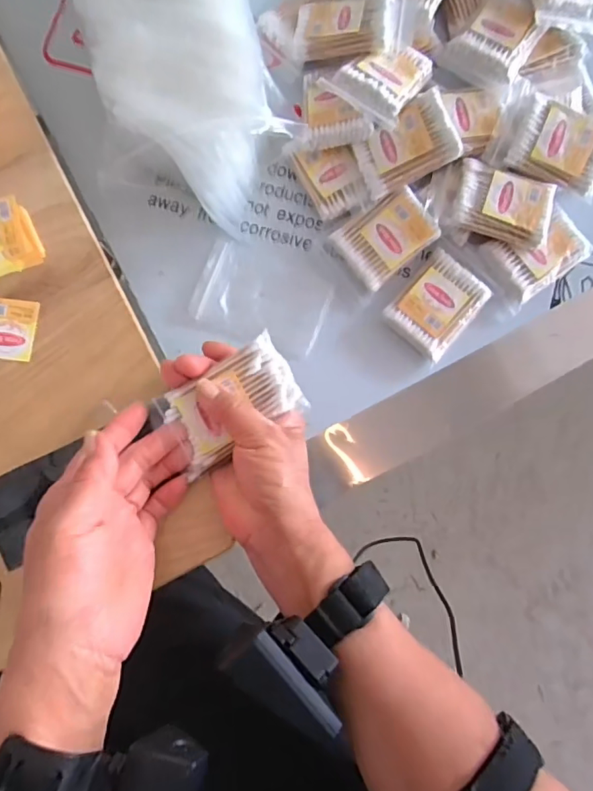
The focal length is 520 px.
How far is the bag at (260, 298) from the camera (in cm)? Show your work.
Edge pixels: (202, 272), (323, 323)
Physical size ≈ 10.8 cm
Size in the image = √((323 - 202)² + (323 - 272)²) = 131 px
Distance from the camera = focal length · physical size / size in the image = 520 · 10.8 / 131 = 42.9 cm
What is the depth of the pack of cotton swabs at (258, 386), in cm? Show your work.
Edge pixels: (152, 425), (275, 347)
Physical size ≈ 9.5 cm
Size in the image = √((275 - 152)² + (425 - 347)²) = 146 px
Distance from the camera = focal length · physical size / size in the image = 520 · 9.5 / 146 = 33.8 cm
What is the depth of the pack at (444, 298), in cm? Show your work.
Edge pixels: (467, 269), (406, 340)
Physical size ≈ 7.5 cm
Size in the image = √((467 - 406)² + (340 - 269)²) = 94 px
Distance from the camera = focal length · physical size / size in the image = 520 · 7.5 / 94 = 41.5 cm
